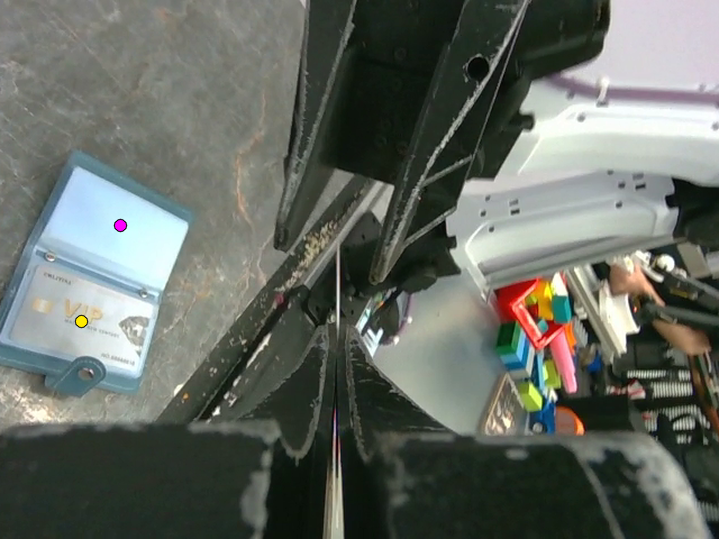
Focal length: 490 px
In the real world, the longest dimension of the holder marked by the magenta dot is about 162mm.
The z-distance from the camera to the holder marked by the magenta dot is 366mm.
